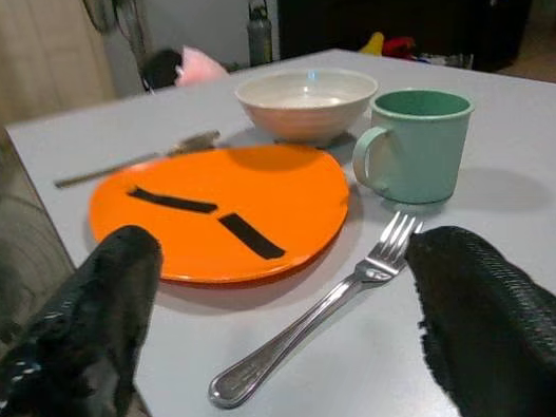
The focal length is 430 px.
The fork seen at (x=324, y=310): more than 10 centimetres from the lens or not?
Yes
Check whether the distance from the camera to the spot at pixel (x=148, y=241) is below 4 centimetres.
No
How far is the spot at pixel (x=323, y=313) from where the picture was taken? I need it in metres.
0.252 metres from the camera.
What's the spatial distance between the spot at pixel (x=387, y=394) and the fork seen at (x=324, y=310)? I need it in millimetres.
Somewhere around 58 millimetres.
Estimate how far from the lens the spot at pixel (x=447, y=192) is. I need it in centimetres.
Looks like 35.3 centimetres.
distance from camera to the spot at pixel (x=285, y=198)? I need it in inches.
14.5 inches or so.
